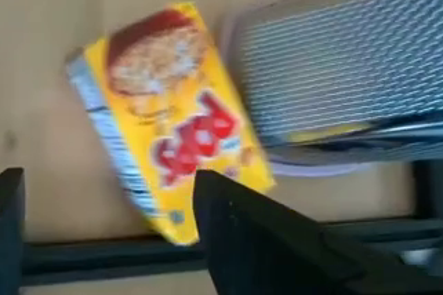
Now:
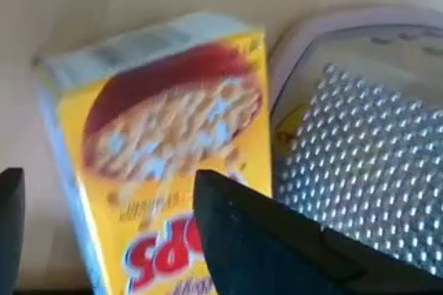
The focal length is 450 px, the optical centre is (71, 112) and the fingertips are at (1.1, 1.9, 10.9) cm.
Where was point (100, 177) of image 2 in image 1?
[120, 96]
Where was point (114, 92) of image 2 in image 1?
[115, 42]
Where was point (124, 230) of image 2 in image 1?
[145, 133]
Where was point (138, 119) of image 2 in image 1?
[134, 55]
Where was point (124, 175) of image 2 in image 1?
[135, 94]
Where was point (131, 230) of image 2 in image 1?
[151, 133]
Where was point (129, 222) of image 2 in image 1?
[147, 126]
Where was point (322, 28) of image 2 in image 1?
[238, 14]
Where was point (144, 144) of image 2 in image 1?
[142, 71]
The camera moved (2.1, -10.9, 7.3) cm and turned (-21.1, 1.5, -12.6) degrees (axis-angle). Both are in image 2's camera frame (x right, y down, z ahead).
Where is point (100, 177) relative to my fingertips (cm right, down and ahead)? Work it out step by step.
Match in image 1: (120, 96)
Lens distortion: small
Corrected for the turn = (120, 96) rotated by (21.1, -1.5, 12.6) degrees = (133, -67)
Disparity in y = -67 - 177 = -244 px
Pixels from centre = -67 - 112 = -179 px
Depth = (focal length · move down - pixels from centre · move ahead) / disparity = (450 · (-10.9) - (-179) · 7.3) / (-244) = (-4905 - (-1306.7)) / (-244) = -3598.3 / (-244) = 14.7 cm
Right of the camera = (x - centre x) · depth / focal length = (100 - 71) · 14.7 / 450 = 0.9 cm
Down from the camera = (y - centre y) · depth / focal length = (177 - 112) · 14.7 / 450 = 2.1 cm
Offset = (right, down, depth) - fingertips = (0.9, 2.1, 14.7) - (1.1, 1.9, 10.9) = (-0.2, 0.2, 3.8) cm
If I closed now, would that point be between the fingertips? no
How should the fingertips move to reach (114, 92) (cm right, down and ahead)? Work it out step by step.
Match in image 1: (115, 42)
Lens distortion: small
Corrected for the turn = (115, 42) rotated by (21.1, -1.5, 12.6) degrees = (144, -133)
Disparity in y = -133 - 92 = -225 px
Pixels from centre = -133 - 112 = -245 px
Depth = (focal length · move down - pixels from centre · move ahead) / disparity = (450 · (-10.9) - (-245) · 7.3) / (-225) = (-4905 - (-1788.5)) / (-225) = -3116.5 / (-225) = 13.9 cm
Right of the camera = (x - centre x) · depth / focal length = (114 - 71) · 13.9 / 450 = 1.3 cm
Down from the camera = (y - centre y) · depth / focal length = (92 - 112) · 13.9 / 450 = -0.6 cm
Offset = (right, down, depth) - fingertips = (1.3, -0.6, 13.9) - (1.1, 1.9, 10.9) = (0.2, -2.5, 3.0) cm
If I closed now, would that point be between the fingertips? no
